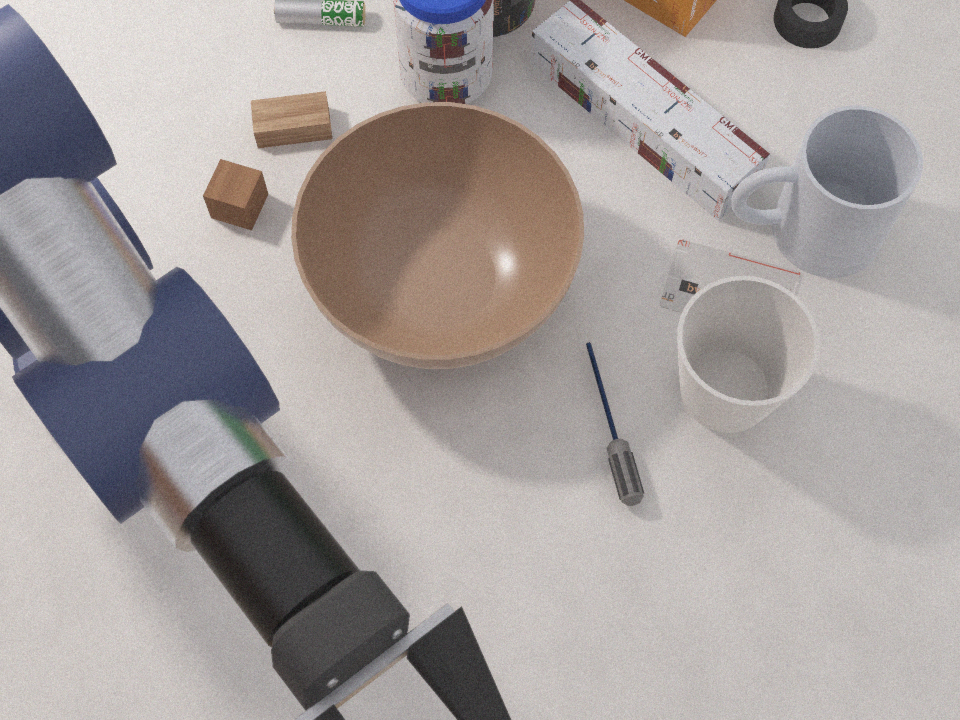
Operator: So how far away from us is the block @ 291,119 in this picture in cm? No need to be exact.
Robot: 94
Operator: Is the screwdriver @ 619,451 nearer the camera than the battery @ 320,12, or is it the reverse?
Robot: screwdriver
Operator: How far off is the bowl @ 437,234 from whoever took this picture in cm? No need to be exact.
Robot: 93
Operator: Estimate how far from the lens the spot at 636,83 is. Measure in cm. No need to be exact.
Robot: 93
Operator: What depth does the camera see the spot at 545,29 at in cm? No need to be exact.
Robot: 95
